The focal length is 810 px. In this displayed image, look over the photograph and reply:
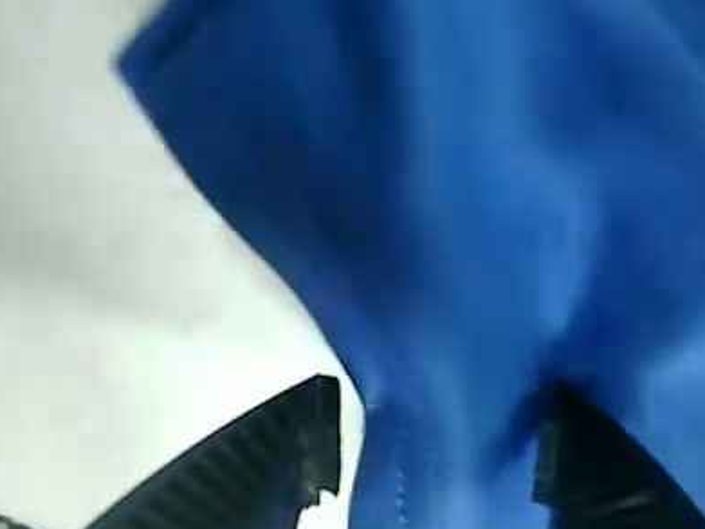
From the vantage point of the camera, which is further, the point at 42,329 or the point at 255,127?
the point at 42,329

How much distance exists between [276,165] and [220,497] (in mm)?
44

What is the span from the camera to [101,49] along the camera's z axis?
107mm

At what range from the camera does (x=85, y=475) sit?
0.153 m

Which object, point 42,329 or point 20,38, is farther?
point 42,329

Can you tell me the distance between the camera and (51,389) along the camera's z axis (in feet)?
0.468

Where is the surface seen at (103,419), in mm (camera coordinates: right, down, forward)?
(-44, 27, 144)

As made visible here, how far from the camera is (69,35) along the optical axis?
0.106 metres

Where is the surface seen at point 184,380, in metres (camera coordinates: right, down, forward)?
(-0.028, 0.019, 0.135)

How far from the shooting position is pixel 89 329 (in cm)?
13.3

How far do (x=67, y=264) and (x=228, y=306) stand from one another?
2.6 centimetres

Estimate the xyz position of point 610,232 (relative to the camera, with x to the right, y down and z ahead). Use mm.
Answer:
(35, -4, 111)

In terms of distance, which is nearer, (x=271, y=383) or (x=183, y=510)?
(x=183, y=510)

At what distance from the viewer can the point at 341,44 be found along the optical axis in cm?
10.2

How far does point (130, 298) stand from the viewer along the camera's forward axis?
0.128 m

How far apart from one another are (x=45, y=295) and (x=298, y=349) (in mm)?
42

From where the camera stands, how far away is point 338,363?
126 mm

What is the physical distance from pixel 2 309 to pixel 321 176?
61 mm

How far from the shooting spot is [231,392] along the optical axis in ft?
0.440

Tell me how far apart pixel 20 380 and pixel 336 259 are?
0.065m

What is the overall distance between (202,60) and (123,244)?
0.033 meters
